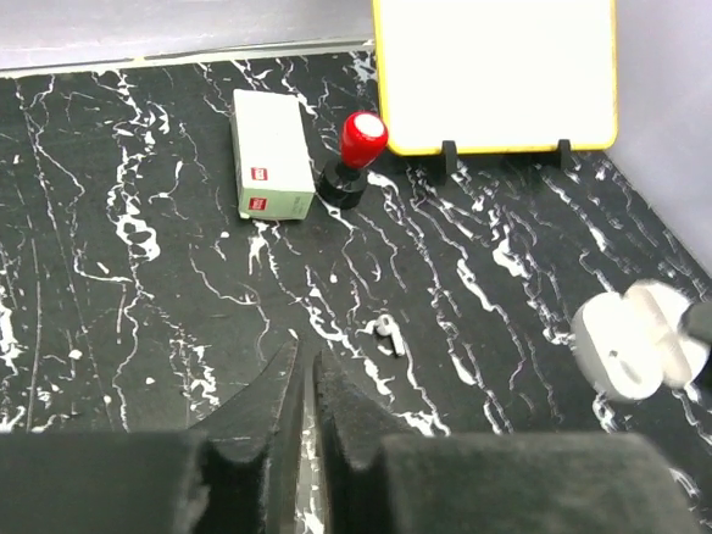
- you're the gripper. is the white earbud seen at [388, 328] less than 17 in from your fingertips? Write 1 for yes and 0 for no.
= 1
- you're the gripper. is the charging case seen at [632, 348] less than 10 in from your fingertips? Write 1 for yes and 0 for no.
= 1
